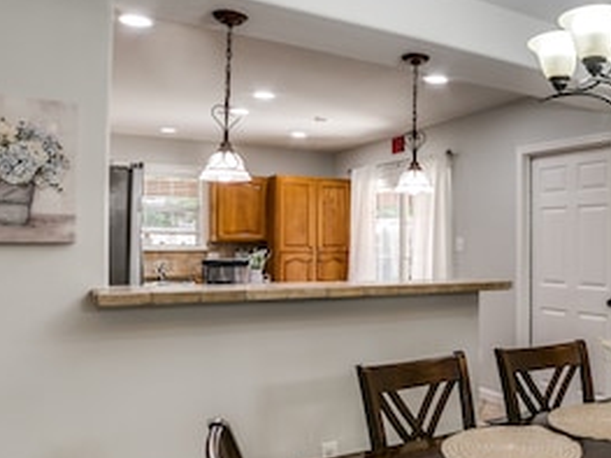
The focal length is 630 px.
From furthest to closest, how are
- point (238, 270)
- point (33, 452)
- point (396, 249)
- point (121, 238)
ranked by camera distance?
point (396, 249)
point (238, 270)
point (121, 238)
point (33, 452)

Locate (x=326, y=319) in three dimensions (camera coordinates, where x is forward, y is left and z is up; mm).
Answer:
(2914, -124, -410)

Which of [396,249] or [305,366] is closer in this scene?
[305,366]

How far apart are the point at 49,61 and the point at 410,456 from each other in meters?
1.84

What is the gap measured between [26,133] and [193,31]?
1385 millimetres

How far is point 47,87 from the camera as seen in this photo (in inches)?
99.3

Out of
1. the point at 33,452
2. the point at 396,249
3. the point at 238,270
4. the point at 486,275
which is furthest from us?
the point at 396,249

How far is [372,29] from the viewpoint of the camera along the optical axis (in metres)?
2.65

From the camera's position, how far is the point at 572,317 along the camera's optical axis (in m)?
4.10

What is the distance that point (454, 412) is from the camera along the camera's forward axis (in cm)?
314

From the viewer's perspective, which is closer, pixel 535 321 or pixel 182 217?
pixel 535 321

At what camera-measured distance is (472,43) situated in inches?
113

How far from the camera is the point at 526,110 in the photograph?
4466 millimetres

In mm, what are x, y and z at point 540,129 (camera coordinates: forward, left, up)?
(4330, -1708, 731)

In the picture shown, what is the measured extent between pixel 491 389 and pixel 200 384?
2.82 m

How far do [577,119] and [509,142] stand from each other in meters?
0.74

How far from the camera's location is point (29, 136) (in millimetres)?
2492

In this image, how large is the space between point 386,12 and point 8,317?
180 centimetres

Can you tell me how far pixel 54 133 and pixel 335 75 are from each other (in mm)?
2249

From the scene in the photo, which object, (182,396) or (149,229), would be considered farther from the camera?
(149,229)

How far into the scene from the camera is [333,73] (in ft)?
14.2

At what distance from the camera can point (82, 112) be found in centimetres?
255

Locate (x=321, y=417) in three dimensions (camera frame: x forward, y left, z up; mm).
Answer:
(2900, -102, -846)
